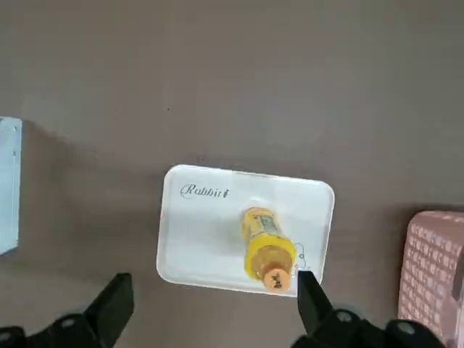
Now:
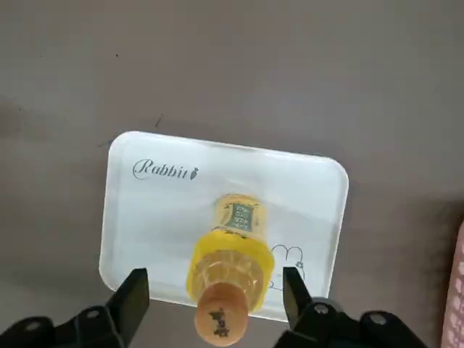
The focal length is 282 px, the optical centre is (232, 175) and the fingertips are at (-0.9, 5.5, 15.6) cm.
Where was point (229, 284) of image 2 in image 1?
[278, 262]
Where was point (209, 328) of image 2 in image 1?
[271, 284]
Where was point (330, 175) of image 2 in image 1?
[321, 192]
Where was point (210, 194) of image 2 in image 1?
[238, 208]
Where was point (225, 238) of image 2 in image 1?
[269, 238]
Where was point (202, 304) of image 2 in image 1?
[266, 272]
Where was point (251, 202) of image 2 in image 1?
[269, 213]
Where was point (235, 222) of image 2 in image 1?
[267, 228]
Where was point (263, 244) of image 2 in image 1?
[289, 240]
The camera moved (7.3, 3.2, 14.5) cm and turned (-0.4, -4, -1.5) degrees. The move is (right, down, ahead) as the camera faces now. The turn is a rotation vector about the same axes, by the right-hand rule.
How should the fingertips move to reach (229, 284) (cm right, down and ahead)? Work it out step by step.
Match in image 1: (278, 262)
Lens distortion: small
With the camera's turn undone = (278, 262) rotated by (0.4, 4, 1.5) degrees = (296, 262)
Shift in x = 296 - 229 = 67 px
Pixels from centre = 296 - 232 = 64 px
Depth = (focal length · move right - pixels from centre · move ahead) / shift = (282 · 7.3 - 64 · 14.5) / 67 = (2058.6 - 928) / 67 = 1130.6 / 67 = 16.9 cm
Right of the camera = (x - centre x) · depth / focal length = (229 - 232) · 16.9 / 282 = -0.2 cm
Down from the camera = (y - centre y) · depth / focal length = (284 - 175) · 16.9 / 282 = 6.5 cm
Offset = (right, down, depth) - fingertips = (-0.2, 6.5, 16.9) - (-0.9, 5.5, 15.6) = (0.7, 1.0, 1.3) cm
Between the fingers? maybe
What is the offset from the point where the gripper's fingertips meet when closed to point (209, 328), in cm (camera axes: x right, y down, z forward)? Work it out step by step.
Match in image 1: (271, 284)
Lens distortion: small
With the camera's turn undone = (271, 284) rotated by (0.4, 4, 1.5) degrees = (288, 284)
Shift in x = 288 - 209 = 79 px
Pixels from centre = 288 - 232 = 56 px
Depth = (focal length · move right - pixels from centre · move ahead) / shift = (282 · 7.3 - 56 · 14.5) / 79 = (2058.6 - 812) / 79 = 1246.6 / 79 = 15.8 cm
Right of the camera = (x - centre x) · depth / focal length = (209 - 232) · 15.8 / 282 = -1.3 cm
Down from the camera = (y - centre y) · depth / focal length = (328 - 175) · 15.8 / 282 = 8.6 cm
Offset = (right, down, depth) - fingertips = (-1.3, 8.6, 15.8) - (-0.9, 5.5, 15.6) = (-0.4, 3.1, 0.2) cm
Between the fingers? no
